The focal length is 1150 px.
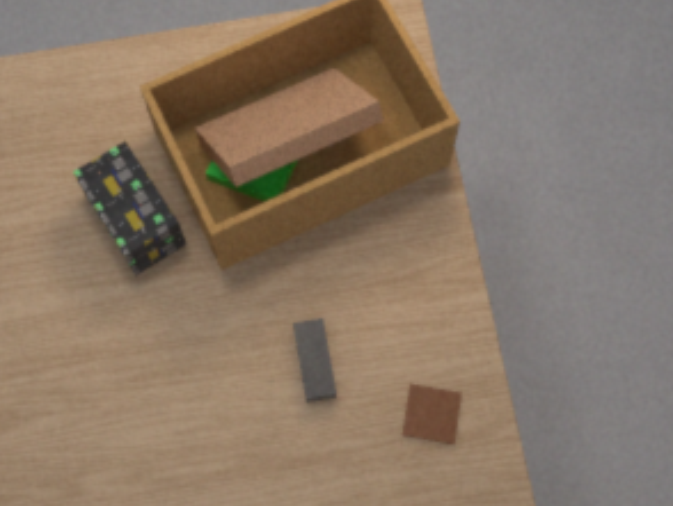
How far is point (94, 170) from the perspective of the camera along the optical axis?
4.261ft

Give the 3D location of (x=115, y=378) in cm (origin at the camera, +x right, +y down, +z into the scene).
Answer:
(-25.1, 14.3, 129.5)

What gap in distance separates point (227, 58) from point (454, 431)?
0.488 metres

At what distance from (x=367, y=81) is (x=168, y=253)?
1.069 feet

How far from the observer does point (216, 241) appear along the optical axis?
1.248 meters

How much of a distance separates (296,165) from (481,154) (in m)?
0.952

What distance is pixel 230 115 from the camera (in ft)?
4.458

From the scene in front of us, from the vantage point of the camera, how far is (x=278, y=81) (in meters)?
1.413

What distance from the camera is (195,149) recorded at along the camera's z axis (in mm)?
1385

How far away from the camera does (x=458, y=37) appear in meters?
2.353

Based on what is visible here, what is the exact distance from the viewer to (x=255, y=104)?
136.8cm

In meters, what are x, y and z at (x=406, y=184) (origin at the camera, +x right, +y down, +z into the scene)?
(0.082, -0.082, 1.370)

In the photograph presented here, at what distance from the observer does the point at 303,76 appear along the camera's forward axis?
1418 mm

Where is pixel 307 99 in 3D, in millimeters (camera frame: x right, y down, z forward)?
(-34, -180, 1346)

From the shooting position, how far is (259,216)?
4.074ft
